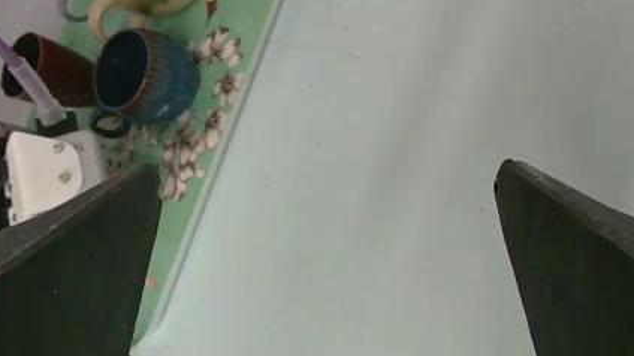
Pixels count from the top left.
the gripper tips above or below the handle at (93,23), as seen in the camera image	below
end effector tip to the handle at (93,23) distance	0.44 m
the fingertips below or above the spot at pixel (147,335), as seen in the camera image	above
